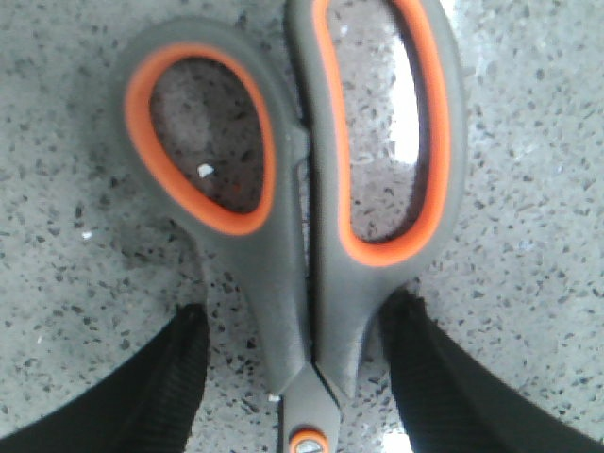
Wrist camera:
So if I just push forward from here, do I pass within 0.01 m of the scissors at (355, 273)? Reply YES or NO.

NO.

